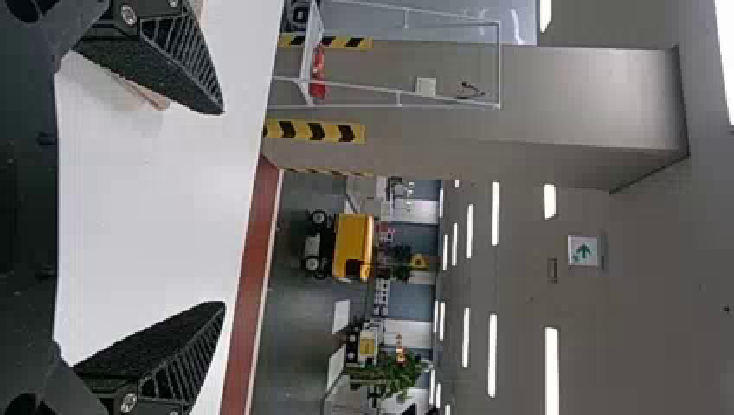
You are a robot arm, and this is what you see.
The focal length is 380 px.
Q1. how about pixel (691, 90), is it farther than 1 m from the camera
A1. Yep

